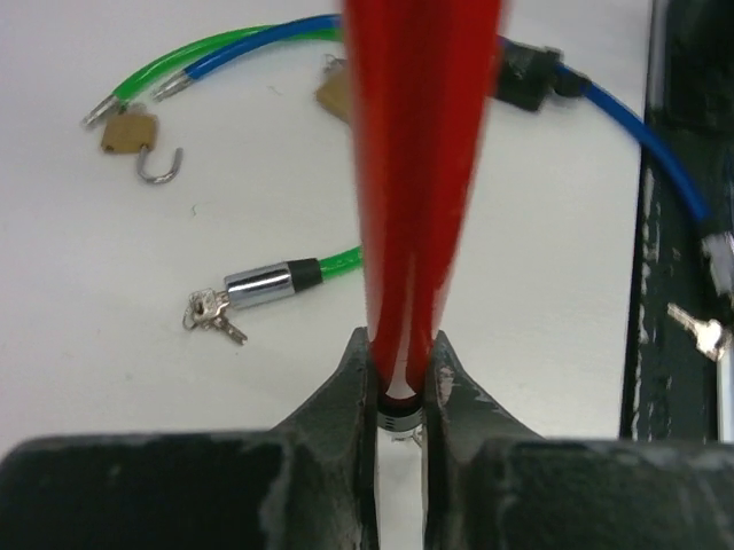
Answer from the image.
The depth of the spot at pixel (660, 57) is 0.424 m.
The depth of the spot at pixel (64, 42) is 0.488 m.
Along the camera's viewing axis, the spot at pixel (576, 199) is 0.354 m out.
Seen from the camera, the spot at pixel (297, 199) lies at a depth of 0.370 m.
